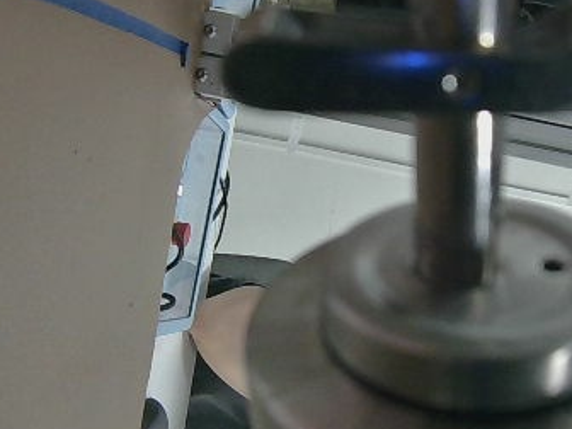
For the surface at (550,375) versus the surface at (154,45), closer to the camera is the surface at (550,375).
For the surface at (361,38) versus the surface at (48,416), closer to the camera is the surface at (361,38).
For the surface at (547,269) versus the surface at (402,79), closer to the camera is the surface at (402,79).
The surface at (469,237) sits 6 in from the camera.
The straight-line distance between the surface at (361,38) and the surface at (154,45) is 16 in.
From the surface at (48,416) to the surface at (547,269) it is 15 in.
